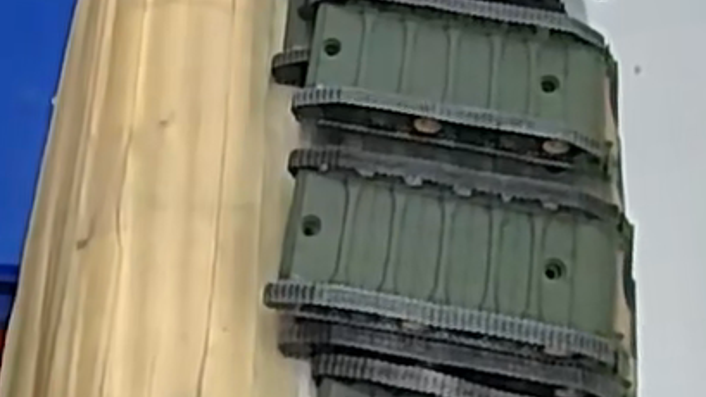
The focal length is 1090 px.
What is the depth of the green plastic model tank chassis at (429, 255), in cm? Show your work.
Edge pixels: (285, 230), (632, 292)
Actual size ≈ 9.5 cm
Apparent size = √((632 - 285)² + (292 - 230)²) = 352 px
Distance = focal length · actual size / apparent size = 1090 · 9.5 / 352 = 29.4 cm
